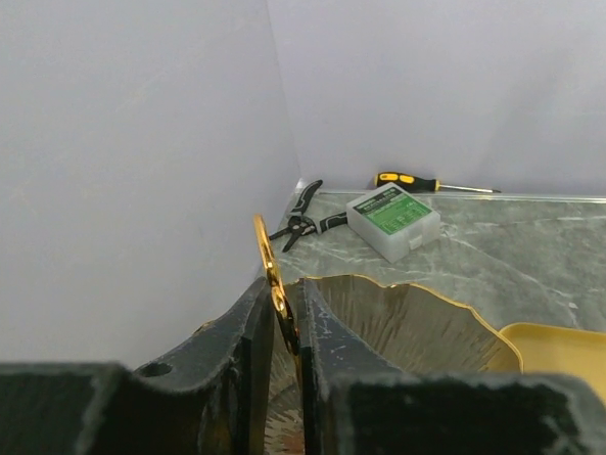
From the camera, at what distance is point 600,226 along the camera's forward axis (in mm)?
581

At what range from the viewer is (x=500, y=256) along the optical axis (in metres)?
0.568

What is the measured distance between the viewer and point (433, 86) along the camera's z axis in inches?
24.78

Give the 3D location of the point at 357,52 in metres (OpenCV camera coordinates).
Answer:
(0.077, -0.248, 0.628)

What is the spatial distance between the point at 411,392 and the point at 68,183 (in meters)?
0.340

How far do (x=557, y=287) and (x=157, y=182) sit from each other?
463mm

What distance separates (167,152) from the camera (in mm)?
427

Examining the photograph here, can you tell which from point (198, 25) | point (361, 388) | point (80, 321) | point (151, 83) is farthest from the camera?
point (198, 25)

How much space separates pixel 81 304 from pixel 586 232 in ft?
1.954

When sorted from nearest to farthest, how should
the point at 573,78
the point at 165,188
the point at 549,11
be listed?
the point at 165,188, the point at 549,11, the point at 573,78

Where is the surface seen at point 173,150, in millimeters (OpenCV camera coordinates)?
(-128, -76, 437)

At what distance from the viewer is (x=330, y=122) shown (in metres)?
0.712

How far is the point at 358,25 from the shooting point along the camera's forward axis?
1.980ft

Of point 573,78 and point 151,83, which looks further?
point 573,78

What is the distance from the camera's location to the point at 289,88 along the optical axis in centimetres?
69.1

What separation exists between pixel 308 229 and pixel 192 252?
224 mm

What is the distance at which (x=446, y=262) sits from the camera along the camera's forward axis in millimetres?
575

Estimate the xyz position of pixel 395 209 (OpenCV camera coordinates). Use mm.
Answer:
(128, -25, 607)

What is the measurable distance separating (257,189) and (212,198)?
4.77 inches

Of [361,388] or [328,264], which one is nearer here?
[361,388]

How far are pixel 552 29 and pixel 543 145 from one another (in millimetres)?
165

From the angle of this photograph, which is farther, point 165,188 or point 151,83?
point 165,188

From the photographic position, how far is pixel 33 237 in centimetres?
29.3
